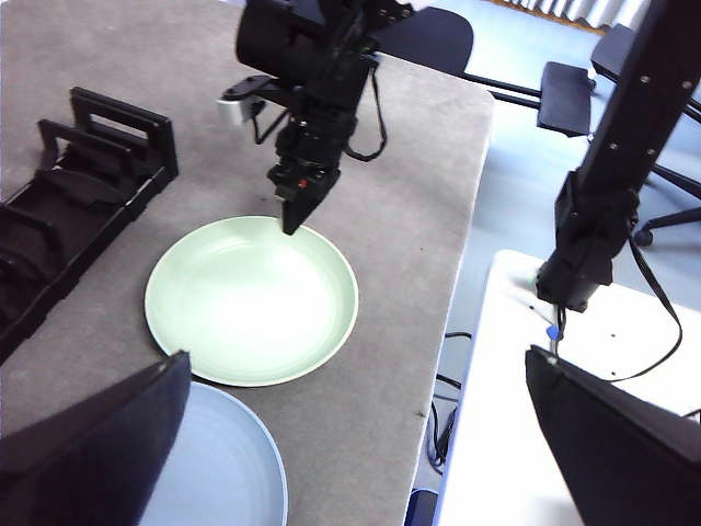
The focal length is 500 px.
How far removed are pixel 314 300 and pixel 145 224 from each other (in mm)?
208

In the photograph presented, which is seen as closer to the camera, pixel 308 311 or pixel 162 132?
pixel 308 311

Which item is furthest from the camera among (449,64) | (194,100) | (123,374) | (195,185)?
(449,64)

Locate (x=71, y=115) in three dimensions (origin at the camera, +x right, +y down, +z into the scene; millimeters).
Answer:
(-367, -190, 639)

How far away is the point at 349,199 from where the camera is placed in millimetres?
625

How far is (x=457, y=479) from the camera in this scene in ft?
1.408

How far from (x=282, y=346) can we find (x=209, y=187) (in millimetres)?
236

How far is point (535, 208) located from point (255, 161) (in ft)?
4.594

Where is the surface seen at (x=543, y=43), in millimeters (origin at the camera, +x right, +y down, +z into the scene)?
(1058, -1263, 2862)

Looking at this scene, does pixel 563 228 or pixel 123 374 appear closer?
pixel 123 374

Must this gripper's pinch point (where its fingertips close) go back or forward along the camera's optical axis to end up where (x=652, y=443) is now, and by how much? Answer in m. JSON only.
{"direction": "back", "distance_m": 0.047}

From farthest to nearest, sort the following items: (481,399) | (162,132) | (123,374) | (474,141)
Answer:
(474,141), (162,132), (481,399), (123,374)

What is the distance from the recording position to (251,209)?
0.588 meters

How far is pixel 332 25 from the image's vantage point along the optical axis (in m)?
0.386

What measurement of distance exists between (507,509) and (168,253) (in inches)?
15.46

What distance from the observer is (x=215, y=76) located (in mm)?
746

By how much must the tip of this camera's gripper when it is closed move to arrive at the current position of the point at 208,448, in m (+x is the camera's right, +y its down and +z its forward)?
(-0.121, 0.123, 0.271)

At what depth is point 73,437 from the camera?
8.6 centimetres

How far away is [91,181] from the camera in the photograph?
54.4 centimetres

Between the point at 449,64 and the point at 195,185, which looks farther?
the point at 449,64

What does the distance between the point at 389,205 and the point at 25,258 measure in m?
0.392

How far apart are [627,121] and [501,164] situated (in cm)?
158.3

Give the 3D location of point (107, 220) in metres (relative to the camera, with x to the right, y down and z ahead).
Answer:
(-0.259, -0.044, 0.516)

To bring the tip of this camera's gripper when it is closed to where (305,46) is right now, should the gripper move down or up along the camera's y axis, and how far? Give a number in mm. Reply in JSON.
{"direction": "up", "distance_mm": 198}

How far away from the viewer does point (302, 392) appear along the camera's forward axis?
452 mm

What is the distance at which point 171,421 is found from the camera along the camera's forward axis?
118 mm

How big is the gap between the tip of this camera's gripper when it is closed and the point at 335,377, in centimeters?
34.4
